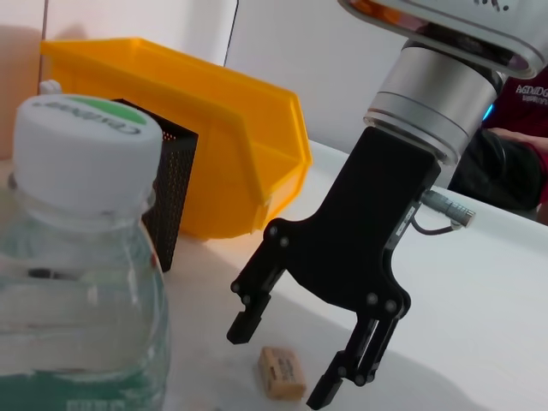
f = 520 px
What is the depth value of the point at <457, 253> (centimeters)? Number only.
56.6
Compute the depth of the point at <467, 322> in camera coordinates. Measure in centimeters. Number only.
44.1
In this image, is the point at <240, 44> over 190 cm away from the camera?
No.
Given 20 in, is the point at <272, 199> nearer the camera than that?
Yes.
